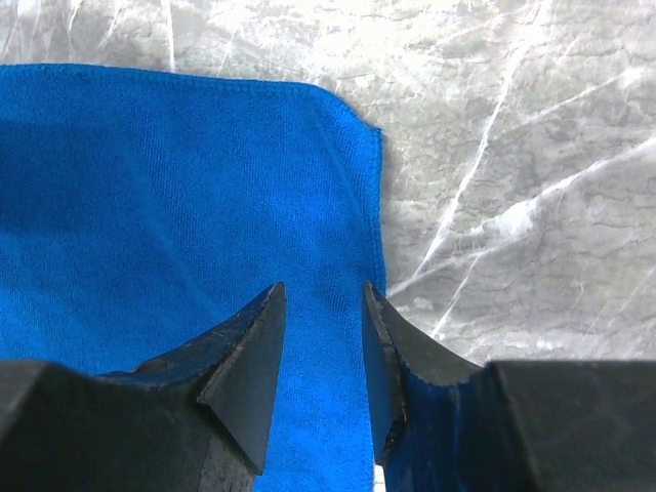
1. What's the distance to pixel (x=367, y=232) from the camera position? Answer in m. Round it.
0.18
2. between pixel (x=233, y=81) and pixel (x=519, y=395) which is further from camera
pixel (x=233, y=81)
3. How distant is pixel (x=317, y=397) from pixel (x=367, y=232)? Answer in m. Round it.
0.09
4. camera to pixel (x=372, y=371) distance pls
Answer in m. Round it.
0.11
